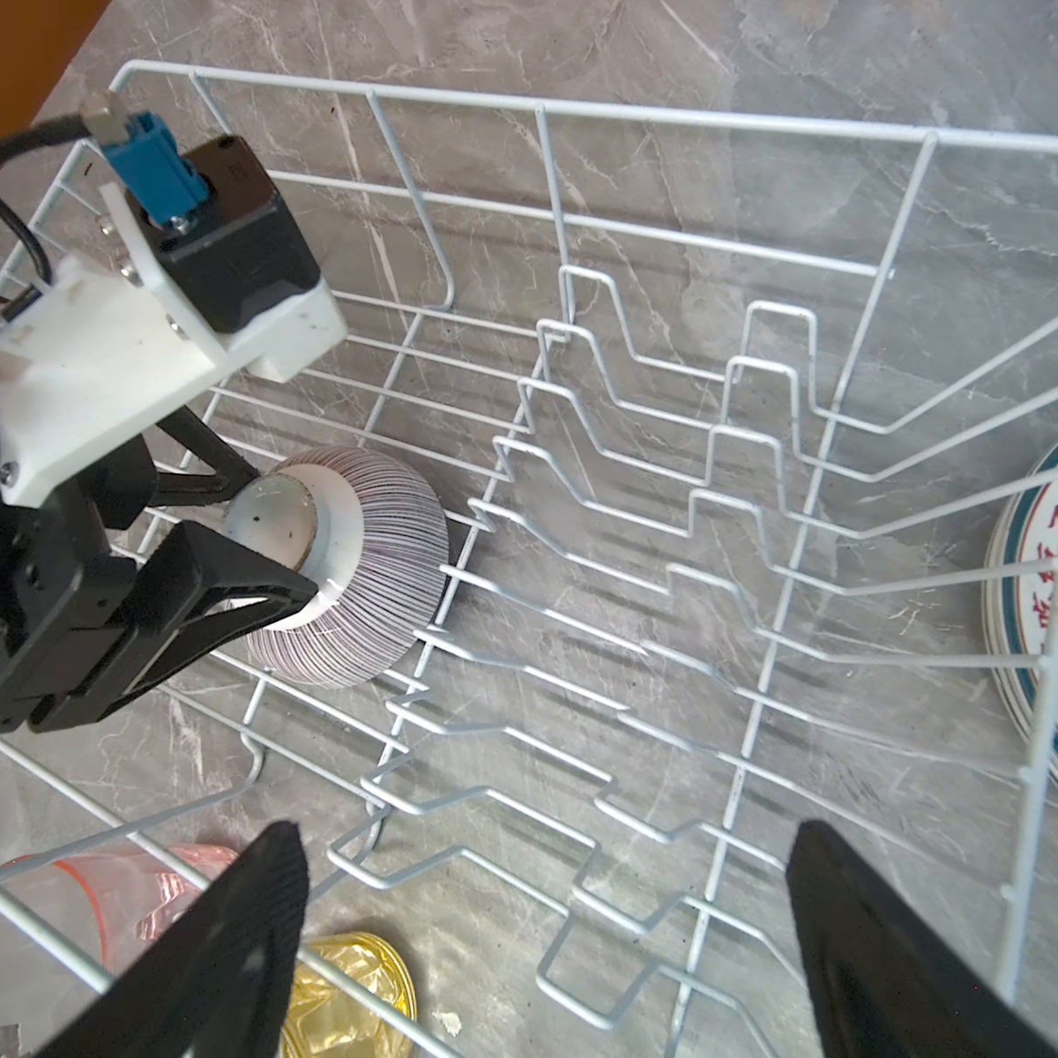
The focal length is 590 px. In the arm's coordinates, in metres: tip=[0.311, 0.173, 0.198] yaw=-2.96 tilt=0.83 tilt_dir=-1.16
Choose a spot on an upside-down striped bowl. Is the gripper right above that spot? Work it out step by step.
Upside-down striped bowl: at (369, 569)
Where the gripper would land: (650, 773)
Offset right in the picture ≈ -0.112 m
Offset up in the picture ≈ 0.081 m
Picture right, in the arm's axes = (cos(yaw), sin(yaw)) = (cos(-2.96), sin(-2.96)) = (-0.984, -0.181)
Picture up, in the arm's axes = (-sin(yaw), cos(yaw)) = (0.181, -0.984)
Move = offset right × picture right + offset up × picture up = -0.112 × (-0.984, -0.181) + 0.081 × (0.181, -0.984) = (0.125, -0.059) m
Goal = tip + move = (0.311, 0.173) + (0.125, -0.059) = (0.436, 0.114) m
Length of the move = √(0.125² + (-0.059)²) = 0.138 m
Lined up (within 0.02 m)? 0.138 ≥ 0.02, so no
